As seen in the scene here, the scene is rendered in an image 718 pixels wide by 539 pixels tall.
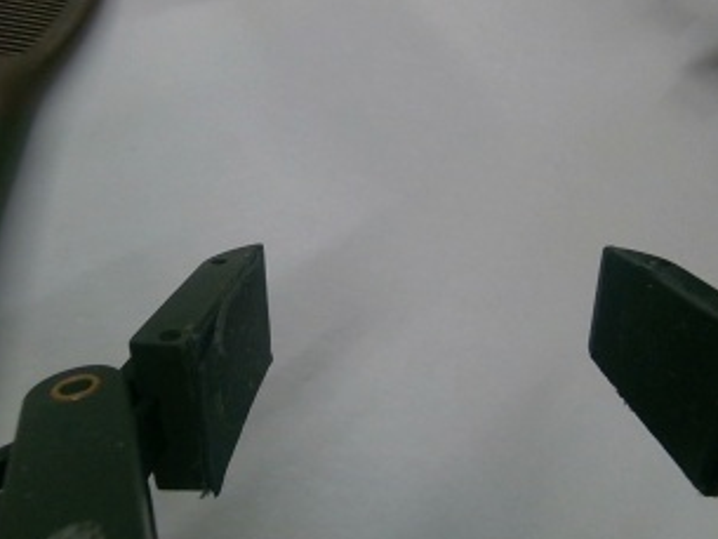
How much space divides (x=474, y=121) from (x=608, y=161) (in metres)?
0.073

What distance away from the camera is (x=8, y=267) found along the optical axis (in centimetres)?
13.8

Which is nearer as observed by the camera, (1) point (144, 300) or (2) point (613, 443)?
(1) point (144, 300)

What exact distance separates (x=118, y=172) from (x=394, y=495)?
0.127 meters

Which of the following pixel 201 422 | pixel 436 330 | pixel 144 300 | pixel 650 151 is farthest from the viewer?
pixel 650 151

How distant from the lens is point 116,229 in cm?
15.2

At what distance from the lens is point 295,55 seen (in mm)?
207

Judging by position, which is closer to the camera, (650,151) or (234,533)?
(234,533)

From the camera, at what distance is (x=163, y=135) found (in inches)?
6.74

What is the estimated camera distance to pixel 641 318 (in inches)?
3.44

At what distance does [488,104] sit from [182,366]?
203 millimetres

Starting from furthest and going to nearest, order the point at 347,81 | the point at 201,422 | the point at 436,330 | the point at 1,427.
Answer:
1. the point at 347,81
2. the point at 436,330
3. the point at 1,427
4. the point at 201,422

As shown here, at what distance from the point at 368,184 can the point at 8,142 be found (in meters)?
0.109

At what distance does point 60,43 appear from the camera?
0.163 metres

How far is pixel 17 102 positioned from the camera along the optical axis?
0.481ft

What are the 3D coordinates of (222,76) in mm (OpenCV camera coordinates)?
(-50, -71, 190)

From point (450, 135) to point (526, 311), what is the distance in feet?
0.266

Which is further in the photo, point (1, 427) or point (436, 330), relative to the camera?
point (436, 330)

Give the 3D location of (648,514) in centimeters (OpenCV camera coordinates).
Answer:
(9.7, 8.2, 16.6)

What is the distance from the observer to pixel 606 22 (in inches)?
11.87

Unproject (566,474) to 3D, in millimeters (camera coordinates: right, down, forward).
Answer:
(67, 67, 162)

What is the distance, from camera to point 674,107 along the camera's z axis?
284 millimetres

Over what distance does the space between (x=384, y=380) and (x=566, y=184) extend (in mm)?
130
